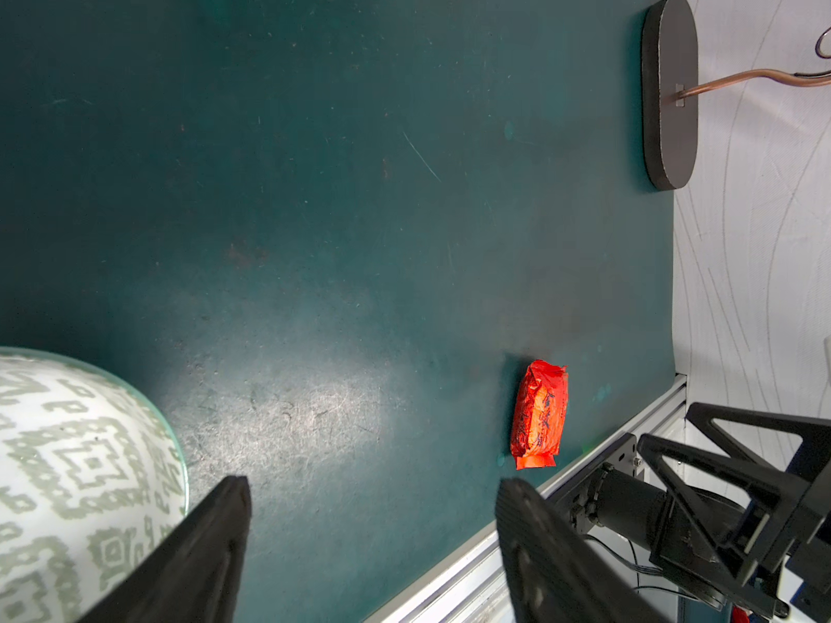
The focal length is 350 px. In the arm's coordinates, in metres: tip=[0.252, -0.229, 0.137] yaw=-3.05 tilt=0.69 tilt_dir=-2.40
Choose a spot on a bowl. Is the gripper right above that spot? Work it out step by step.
Bowl: pixel (17, 485)
Spot straight below the gripper: (254, 383)
Offset right in the picture: about -0.097 m
Offset up in the picture: about -0.022 m
Picture right, in the arm's axes = (cos(yaw), sin(yaw)) = (cos(-3.05), sin(-3.05)) = (-0.996, -0.091)
Picture up, in the arm's axes = (-sin(yaw), cos(yaw)) = (0.091, -0.996)
Move = offset right * picture right + offset up * picture up = -0.097 * (-0.996, -0.091) + (-0.022) * (0.091, -0.996) = (0.095, 0.031) m
New position = tip + move = (0.252, -0.229) + (0.095, 0.031) = (0.347, -0.198) m
Length of the move = sqrt(0.095^2 + 0.031^2) = 0.100 m
Lined up (within 0.02 m)? 0.100 >= 0.02, so no
